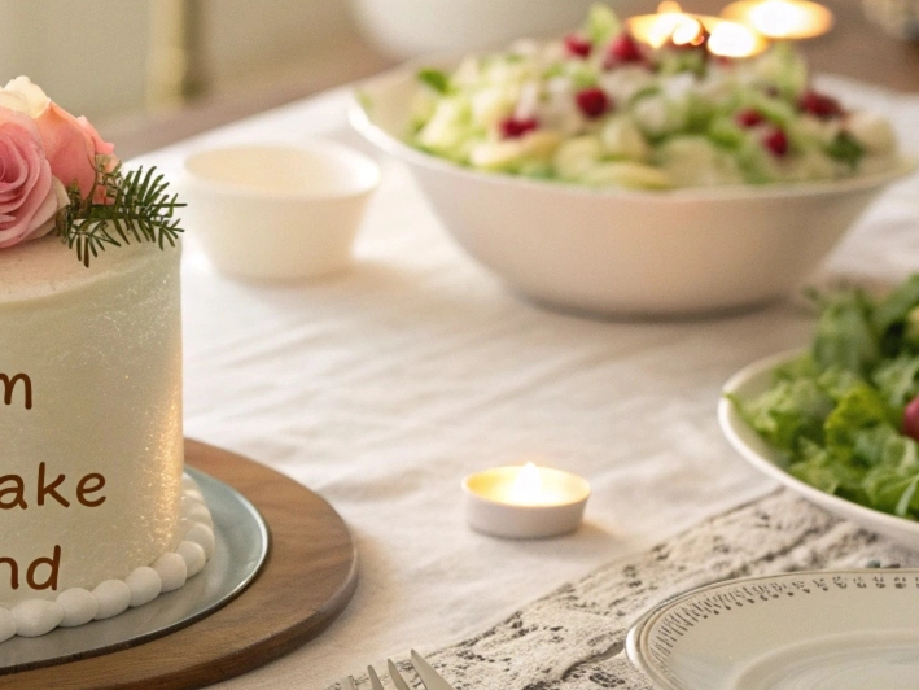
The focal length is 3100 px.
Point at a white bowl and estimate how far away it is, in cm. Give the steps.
Location: (276, 206)
Edge pixels: (187, 209), (370, 197)
Span in pixels = sqrt((370 - 187)^2 + (209 - 197)^2) = 183 px
True span ≈ 8.0 cm
Depth = focal length * true span / span in pixels = 3100 * 8.0 / 183 = 135.5 cm
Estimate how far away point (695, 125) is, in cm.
130.9
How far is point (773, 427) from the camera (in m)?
1.13
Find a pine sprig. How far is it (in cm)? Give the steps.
Location: (121, 214)
Edge pixels: (57, 228), (179, 199)
Span in pixels = sqrt((179 - 57)^2 + (228 - 199)^2) = 125 px
True span ≈ 3.9 cm
Depth = focal length * true span / span in pixels = 3100 * 3.9 / 125 = 96.7 cm
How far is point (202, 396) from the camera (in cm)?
120.6
